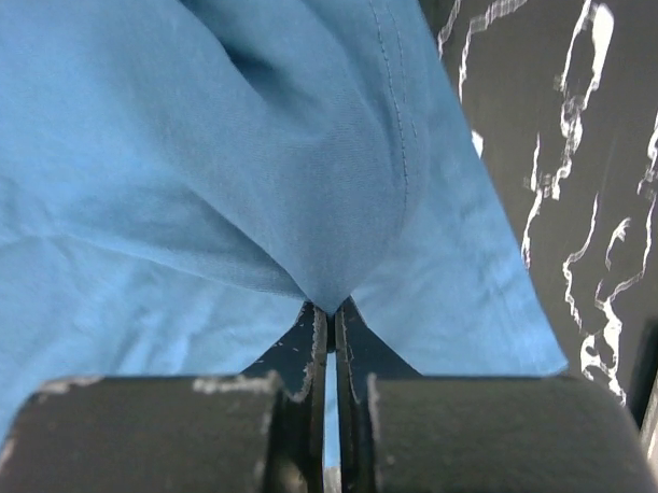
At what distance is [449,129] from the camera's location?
0.19m

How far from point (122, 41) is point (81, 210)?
0.08 meters

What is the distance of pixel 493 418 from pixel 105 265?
22.4cm

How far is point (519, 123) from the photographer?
19.8cm

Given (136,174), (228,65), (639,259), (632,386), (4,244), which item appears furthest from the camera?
(632,386)

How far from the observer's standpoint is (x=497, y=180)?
0.21m

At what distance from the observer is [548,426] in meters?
0.03

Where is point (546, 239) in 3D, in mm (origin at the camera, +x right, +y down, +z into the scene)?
(118, -4, 225)

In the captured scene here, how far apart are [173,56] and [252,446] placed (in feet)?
0.51

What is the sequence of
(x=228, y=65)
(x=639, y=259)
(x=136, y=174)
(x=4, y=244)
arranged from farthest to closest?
(x=639, y=259)
(x=4, y=244)
(x=136, y=174)
(x=228, y=65)

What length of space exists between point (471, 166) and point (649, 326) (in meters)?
0.16

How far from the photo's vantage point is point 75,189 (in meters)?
0.19

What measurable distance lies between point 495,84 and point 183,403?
0.656ft

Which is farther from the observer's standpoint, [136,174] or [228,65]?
[136,174]

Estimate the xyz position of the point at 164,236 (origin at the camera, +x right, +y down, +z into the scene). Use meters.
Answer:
(-0.076, -0.005, 0.194)

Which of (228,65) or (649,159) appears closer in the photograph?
(228,65)

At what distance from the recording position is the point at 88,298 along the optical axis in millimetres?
224

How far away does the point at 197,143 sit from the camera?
160 millimetres

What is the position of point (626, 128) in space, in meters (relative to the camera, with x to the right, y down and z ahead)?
(0.146, -0.058, 0.202)

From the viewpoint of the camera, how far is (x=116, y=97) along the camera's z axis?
0.16 meters

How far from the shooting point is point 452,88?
0.626 ft

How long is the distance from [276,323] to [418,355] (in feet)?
0.28

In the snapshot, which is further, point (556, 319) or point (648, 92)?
point (556, 319)
